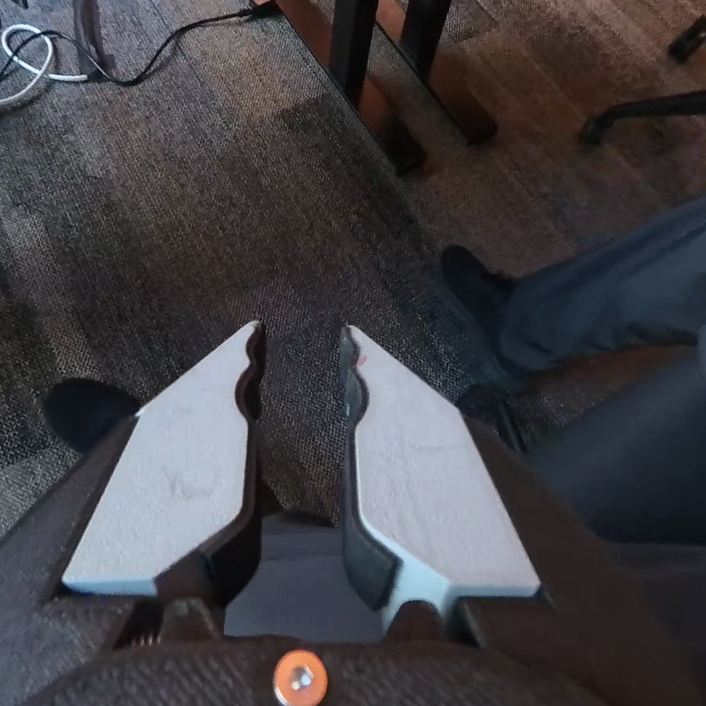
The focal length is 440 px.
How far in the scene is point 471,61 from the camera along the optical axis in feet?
3.764

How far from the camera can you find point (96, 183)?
878 mm

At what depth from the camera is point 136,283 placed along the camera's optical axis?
32.09 inches

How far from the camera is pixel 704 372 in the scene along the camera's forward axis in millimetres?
306

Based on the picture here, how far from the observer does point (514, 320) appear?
0.731 m

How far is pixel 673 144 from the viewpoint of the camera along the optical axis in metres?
1.128

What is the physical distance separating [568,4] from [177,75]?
1017 mm

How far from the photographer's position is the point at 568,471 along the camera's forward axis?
0.327 metres

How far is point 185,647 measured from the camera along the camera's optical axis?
4.9cm

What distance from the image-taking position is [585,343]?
0.590 m

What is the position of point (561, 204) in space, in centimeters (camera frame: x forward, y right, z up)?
(102.6, 43.3, 31.3)

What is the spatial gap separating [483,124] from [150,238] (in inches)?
30.10

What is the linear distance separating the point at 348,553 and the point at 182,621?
1.14 inches

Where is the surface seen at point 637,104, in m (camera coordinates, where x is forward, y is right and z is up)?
(0.994, 0.560, 0.495)

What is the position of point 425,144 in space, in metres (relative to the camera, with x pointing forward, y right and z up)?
(1.037, 0.148, 0.459)
